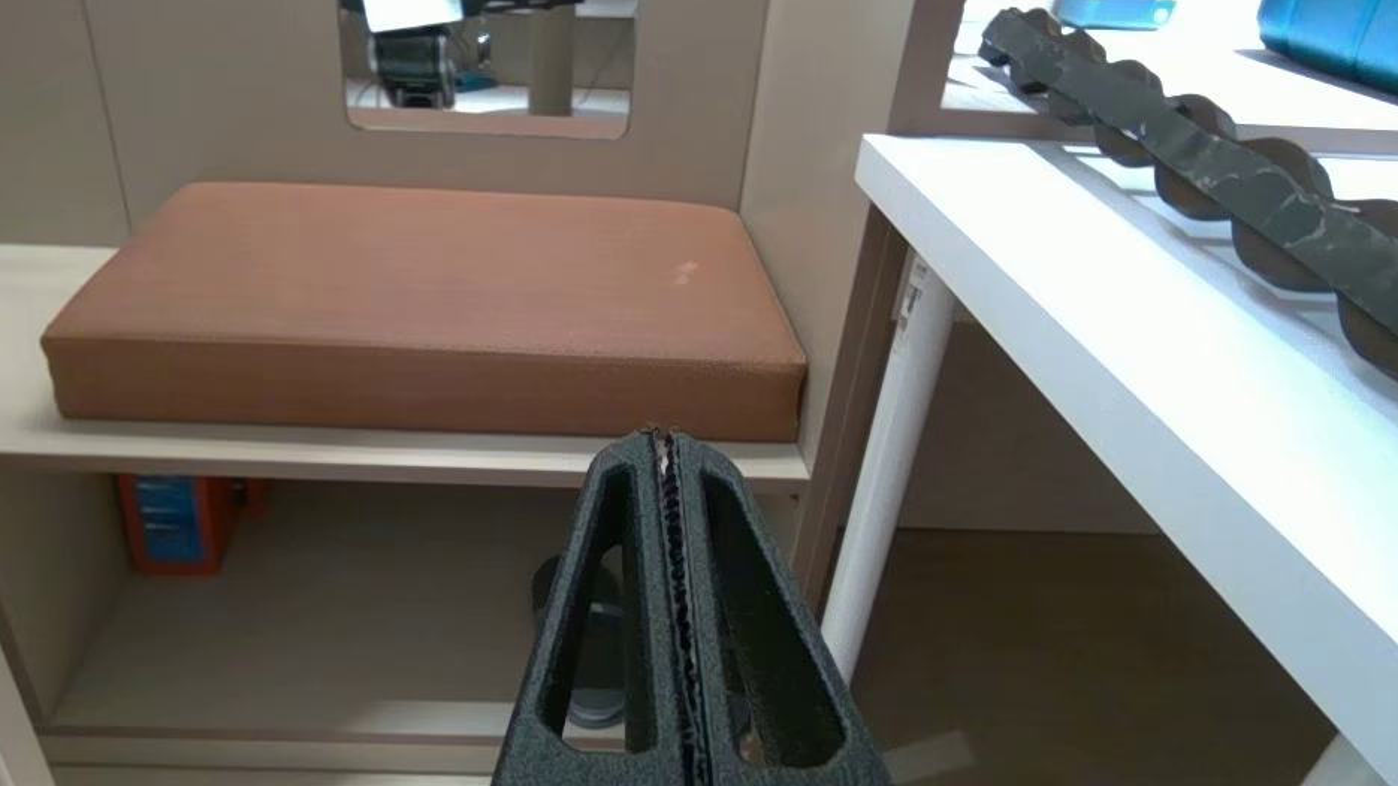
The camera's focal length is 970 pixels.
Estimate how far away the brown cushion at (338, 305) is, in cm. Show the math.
Real span ≈ 69.1 cm
Opposite edges: (73, 297), (788, 321)
Apparent span = √((788 − 73)² + (321 − 297)²) = 715 px
Depth = focal length × real span / apparent span = 970 × 69.1 / 715 = 93.7 cm
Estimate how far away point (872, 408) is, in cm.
84.5
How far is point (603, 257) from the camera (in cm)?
106.3
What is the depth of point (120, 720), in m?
1.094
